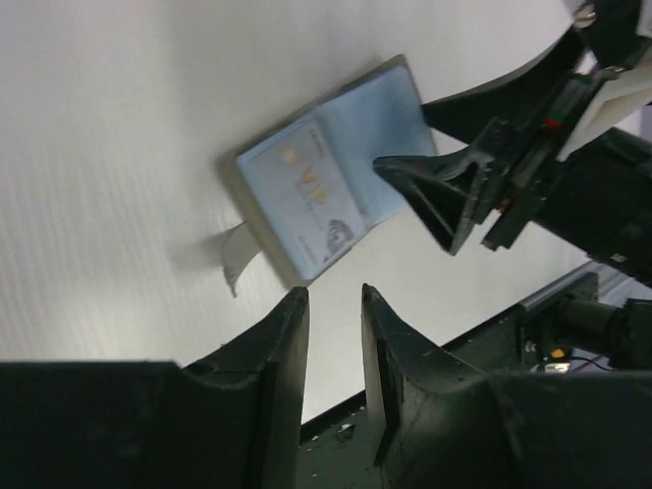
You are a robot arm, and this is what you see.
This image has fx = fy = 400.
camera distance: the surface at x=340, y=272 less than the surface at x=84, y=200? -> No.
Of the surface at x=307, y=200 and the surface at x=201, y=373, which has the smaller depth? -> The surface at x=201, y=373.
Judge whether the surface at x=174, y=131 lies more than 10 centimetres away from the camera. -> Yes.
